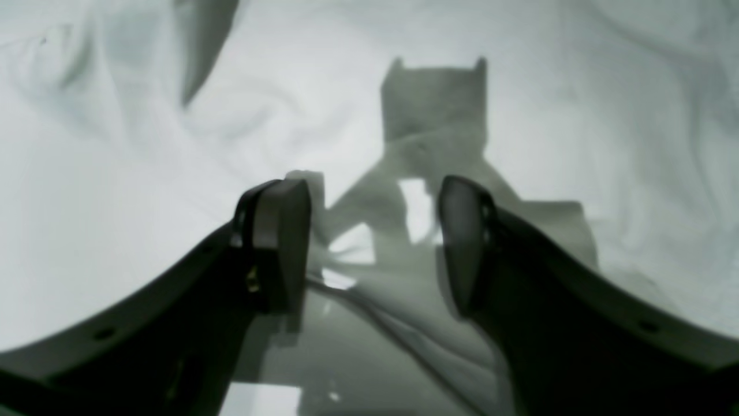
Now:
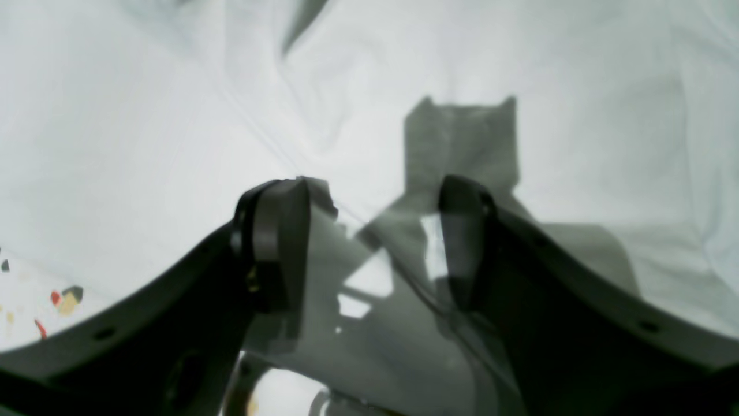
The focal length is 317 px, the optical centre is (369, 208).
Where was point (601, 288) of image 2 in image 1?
on the gripper
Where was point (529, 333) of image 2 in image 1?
on the gripper
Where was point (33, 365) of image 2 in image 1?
on the gripper
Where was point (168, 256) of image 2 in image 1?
out of view
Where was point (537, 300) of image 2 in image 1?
on the gripper
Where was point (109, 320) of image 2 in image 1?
on the gripper
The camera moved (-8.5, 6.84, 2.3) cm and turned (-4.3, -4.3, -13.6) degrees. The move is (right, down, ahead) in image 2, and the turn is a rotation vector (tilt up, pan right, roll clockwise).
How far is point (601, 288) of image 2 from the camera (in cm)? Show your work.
In image 1: it moves with the camera, so can't triangulate
Depth ≈ 6.1 cm
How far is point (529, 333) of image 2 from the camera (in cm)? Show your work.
In image 1: it moves with the camera, so can't triangulate
Depth ≈ 7.3 cm
